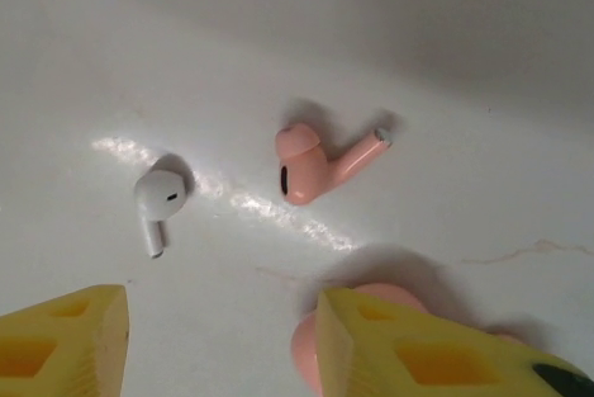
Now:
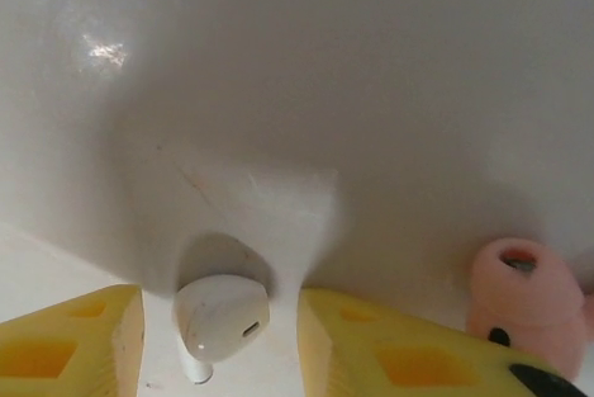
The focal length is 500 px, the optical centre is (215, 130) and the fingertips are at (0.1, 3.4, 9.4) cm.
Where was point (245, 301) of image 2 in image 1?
[169, 181]
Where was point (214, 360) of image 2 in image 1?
[158, 218]
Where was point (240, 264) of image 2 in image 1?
[170, 167]
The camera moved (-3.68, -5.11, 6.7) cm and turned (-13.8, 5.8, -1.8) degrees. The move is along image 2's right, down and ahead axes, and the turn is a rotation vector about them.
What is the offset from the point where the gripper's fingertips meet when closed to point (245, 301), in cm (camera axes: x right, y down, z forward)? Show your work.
In image 1: (169, 181)
Lens distortion: small
Corrected for the turn = (169, 181) rotated by (13.8, -5.8, 1.8) degrees = (117, 57)
Shift in y = 57 - 301 = -244 px
Pixels from centre = 57 - 130 = -73 px
Depth = (focal length * move down - pixels from centre * move ahead) / shift = (500 * (-5.11) - (-73) * 6.7) / (-244) = (-2555 - (-489.1)) / (-244) = -2065.9 / (-244) = 8.5 cm
Right of the camera = (x - centre x) * depth / focal length = (245 - 215) * 8.5 / 500 = 0.5 cm
Down from the camera = (y - centre y) * depth / focal length = (301 - 130) * 8.5 / 500 = 2.9 cm
From the fingertips = (right, down, depth) - fingertips = (0.5, 2.9, 8.5) - (0.1, 3.4, 9.4) = (0.4, -0.5, -0.9) cm
If I closed now, would that point be between the fingertips? yes
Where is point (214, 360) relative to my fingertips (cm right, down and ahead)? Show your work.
In image 1: (158, 218)
Lens distortion: small
Corrected for the turn = (158, 218) rotated by (13.8, -5.8, 1.8) degrees = (106, 94)
Shift in y = 94 - 360 = -266 px
Pixels from centre = 94 - 130 = -36 px
Depth = (focal length * move down - pixels from centre * move ahead) / shift = (500 * (-5.11) - (-36) * 6.7) / (-266) = (-2555 - (-241.2)) / (-266) = -2313.8 / (-266) = 8.7 cm
Right of the camera = (x - centre x) * depth / focal length = (214 - 215) * 8.7 / 500 = 0.0 cm
Down from the camera = (y - centre y) * depth / focal length = (360 - 130) * 8.7 / 500 = 4.0 cm
From the fingertips = (right, down, depth) - fingertips = (0.0, 4.0, 8.7) - (0.1, 3.4, 9.4) = (-0.1, 0.6, -0.7) cm
If I closed now, would that point be between the fingertips? yes
